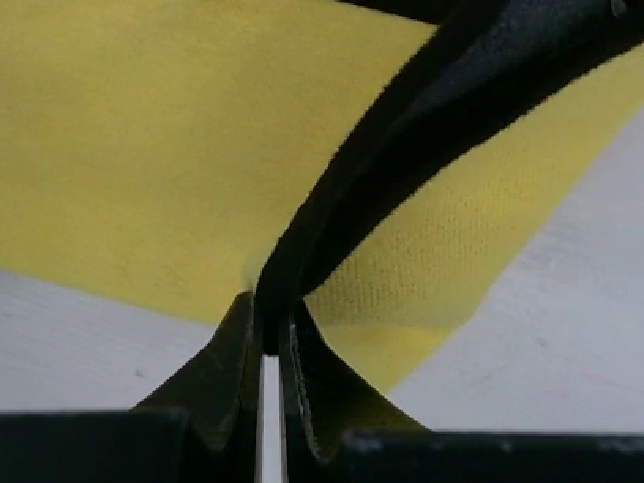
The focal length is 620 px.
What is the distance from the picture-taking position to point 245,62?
203mm

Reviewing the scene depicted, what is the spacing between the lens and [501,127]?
20.1 centimetres

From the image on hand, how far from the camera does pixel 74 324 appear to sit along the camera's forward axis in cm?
24.2

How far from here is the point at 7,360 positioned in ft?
0.816

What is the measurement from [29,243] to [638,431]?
0.833ft

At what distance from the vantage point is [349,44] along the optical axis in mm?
201

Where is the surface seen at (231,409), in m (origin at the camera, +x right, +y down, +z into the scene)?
(-0.012, 0.022, 0.080)

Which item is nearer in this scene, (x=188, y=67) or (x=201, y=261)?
(x=188, y=67)

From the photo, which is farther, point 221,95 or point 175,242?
point 175,242

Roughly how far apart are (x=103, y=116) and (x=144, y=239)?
0.047m

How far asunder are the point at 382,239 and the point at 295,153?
0.042 meters

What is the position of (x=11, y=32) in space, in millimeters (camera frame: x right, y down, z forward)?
(-103, -70, 197)

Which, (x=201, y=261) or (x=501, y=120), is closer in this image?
(x=501, y=120)

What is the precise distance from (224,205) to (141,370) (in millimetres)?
81

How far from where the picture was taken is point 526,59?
0.192 m

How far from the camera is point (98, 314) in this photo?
0.788ft

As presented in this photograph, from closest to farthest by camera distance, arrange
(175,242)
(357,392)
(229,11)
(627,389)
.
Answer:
(357,392) < (229,11) < (175,242) < (627,389)

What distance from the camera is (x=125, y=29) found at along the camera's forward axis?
19.8 cm

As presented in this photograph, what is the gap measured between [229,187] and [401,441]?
0.192m

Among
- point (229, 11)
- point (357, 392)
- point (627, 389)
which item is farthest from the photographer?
point (627, 389)

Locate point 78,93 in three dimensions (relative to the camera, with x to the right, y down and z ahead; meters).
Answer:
(-0.083, -0.050, 0.206)

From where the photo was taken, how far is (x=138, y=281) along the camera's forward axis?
0.234 metres
